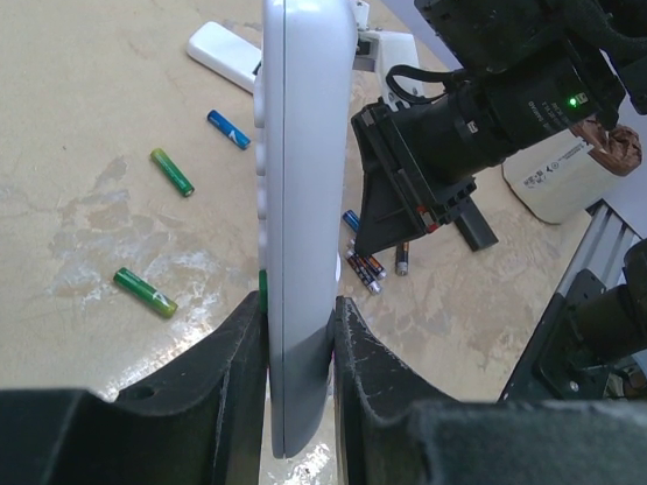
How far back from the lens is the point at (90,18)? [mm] around 396 millimetres
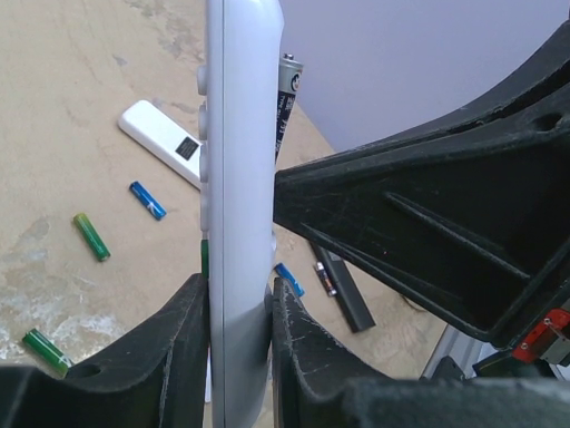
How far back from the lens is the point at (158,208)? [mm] around 406 millimetres
